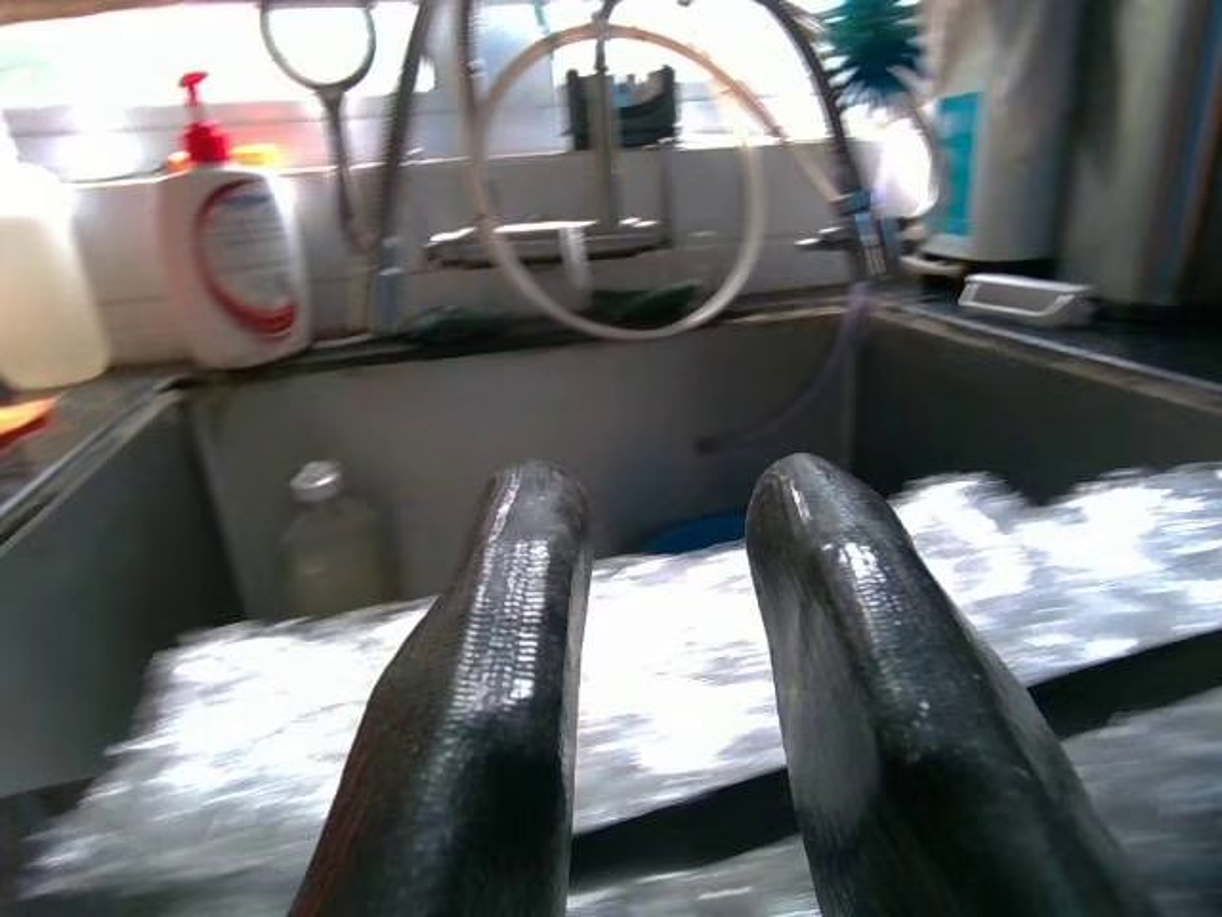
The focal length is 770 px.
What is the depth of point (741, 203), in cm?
62.6
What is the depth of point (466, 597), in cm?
6.8
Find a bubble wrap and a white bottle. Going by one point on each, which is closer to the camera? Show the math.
Bubble wrap: at (205, 810), depth ≈ 12.9 cm
White bottle: at (231, 249), depth ≈ 51.6 cm
Compare the depths: 12.9 < 51.6
Answer: bubble wrap
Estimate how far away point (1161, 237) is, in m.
0.46
